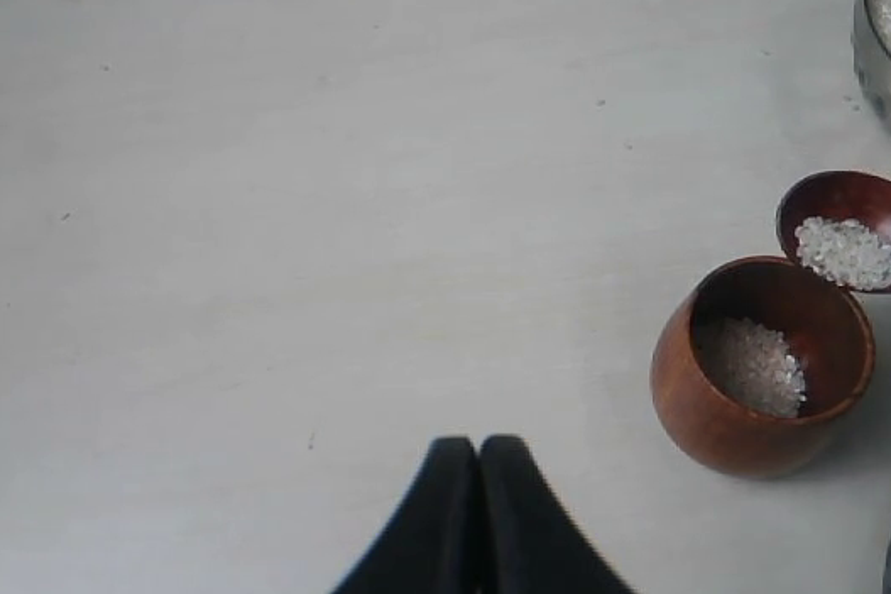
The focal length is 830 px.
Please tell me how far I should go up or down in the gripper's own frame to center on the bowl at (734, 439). down: 0.091 m
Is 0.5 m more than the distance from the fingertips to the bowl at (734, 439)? yes
